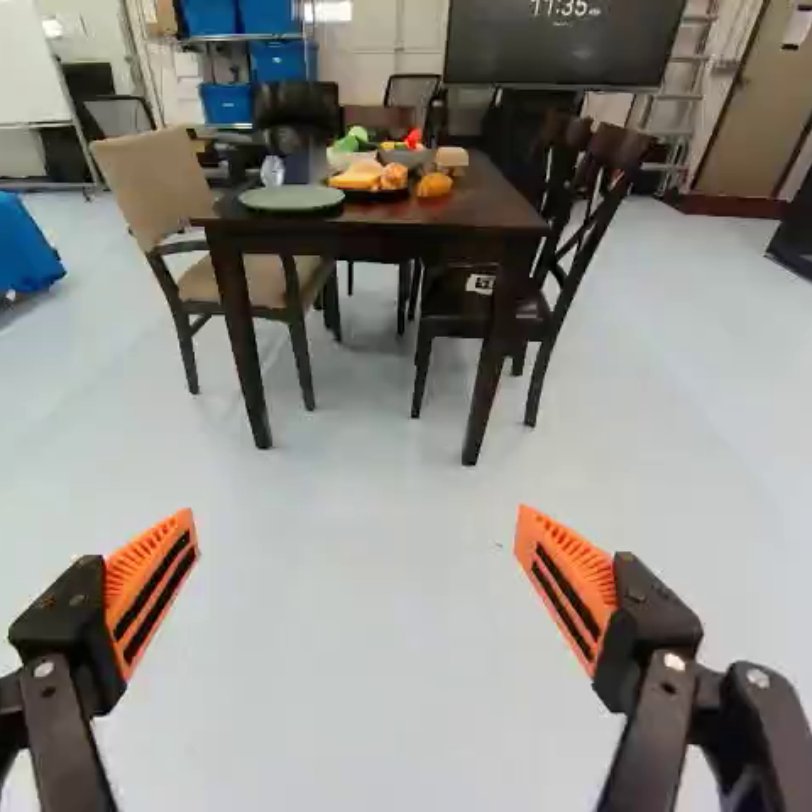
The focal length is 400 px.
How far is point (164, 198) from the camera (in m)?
1.20
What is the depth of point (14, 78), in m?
3.60
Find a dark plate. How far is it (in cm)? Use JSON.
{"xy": [383, 195], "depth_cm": 101.3}
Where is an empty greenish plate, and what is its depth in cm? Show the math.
Pixel: (293, 197)
Endpoints: (239, 198), (344, 198)
Apparent span = 344 − 239 = 105 px
Actual span ≈ 24.0 cm
Depth = focal length × actual span ÷ apparent span = 400 × 24.0 ÷ 105 = 91.4 cm
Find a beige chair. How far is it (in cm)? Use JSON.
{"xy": [158, 185], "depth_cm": 117.3}
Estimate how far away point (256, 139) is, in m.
3.24
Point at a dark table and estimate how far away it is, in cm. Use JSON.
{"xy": [425, 217], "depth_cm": 86.3}
